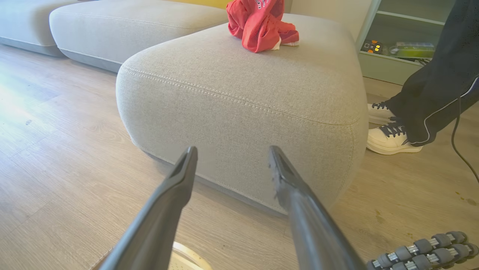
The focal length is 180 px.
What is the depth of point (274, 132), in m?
0.292
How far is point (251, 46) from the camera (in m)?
0.388
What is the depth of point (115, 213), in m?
0.477
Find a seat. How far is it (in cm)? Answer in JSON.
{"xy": [243, 86], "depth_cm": 31.6}
